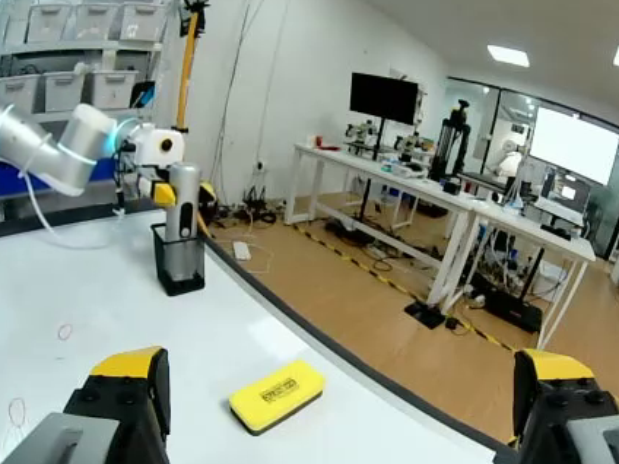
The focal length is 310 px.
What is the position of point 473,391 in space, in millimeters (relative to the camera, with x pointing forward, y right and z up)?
(1227, 794, -814)

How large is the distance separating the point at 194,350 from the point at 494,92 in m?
6.11

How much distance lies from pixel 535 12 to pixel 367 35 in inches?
83.61

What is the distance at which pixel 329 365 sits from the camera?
38.3 cm

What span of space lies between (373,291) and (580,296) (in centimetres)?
227.3

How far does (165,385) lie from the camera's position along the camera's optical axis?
0.08 m

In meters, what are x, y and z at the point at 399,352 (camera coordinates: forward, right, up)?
(1.494, 0.462, -0.644)

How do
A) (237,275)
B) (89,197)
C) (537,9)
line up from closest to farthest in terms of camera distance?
(237,275) < (89,197) < (537,9)

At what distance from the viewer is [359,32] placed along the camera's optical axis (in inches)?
126.69

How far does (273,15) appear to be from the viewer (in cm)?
241.7

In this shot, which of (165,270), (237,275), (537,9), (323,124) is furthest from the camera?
(323,124)

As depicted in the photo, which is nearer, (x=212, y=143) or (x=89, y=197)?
(x=89, y=197)

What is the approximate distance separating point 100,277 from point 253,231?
217.0 cm

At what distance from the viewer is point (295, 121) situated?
10.358 feet

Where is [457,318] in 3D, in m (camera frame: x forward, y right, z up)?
(1.802, 0.961, -0.583)

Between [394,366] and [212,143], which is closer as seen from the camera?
[394,366]

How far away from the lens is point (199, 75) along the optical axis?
7.357ft

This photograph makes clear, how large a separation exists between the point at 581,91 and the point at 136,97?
19.581 feet

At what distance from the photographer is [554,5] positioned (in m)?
1.54

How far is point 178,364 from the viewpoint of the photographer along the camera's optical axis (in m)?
0.34

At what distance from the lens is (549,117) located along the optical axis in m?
1.43

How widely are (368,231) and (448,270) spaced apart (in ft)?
2.76

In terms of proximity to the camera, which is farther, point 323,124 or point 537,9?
point 323,124
